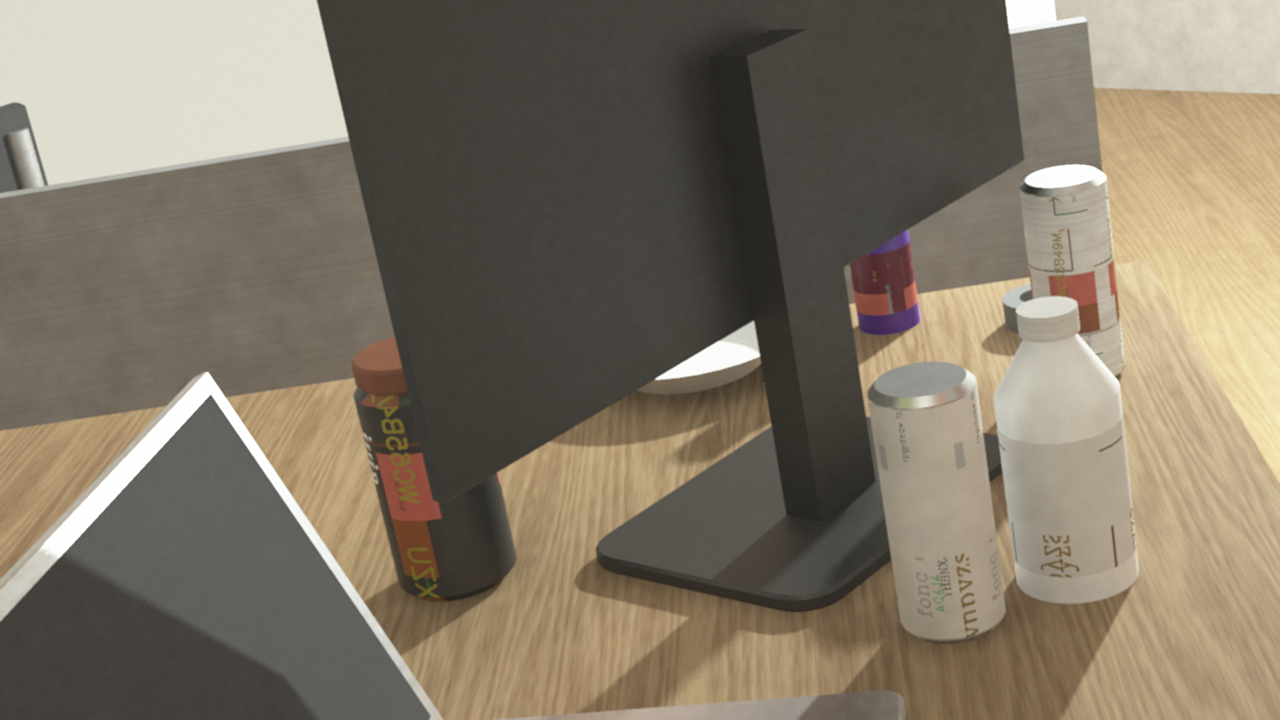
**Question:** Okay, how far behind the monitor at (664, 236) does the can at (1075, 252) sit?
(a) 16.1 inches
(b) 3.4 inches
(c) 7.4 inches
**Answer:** (c) 7.4 inches

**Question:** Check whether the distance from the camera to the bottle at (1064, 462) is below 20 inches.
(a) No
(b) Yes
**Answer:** (a) No

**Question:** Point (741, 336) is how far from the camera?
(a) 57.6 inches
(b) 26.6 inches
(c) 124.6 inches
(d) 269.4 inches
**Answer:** (a) 57.6 inches

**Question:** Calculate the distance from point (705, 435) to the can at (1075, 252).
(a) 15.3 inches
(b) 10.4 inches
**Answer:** (b) 10.4 inches

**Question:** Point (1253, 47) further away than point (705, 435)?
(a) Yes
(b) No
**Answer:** (a) Yes

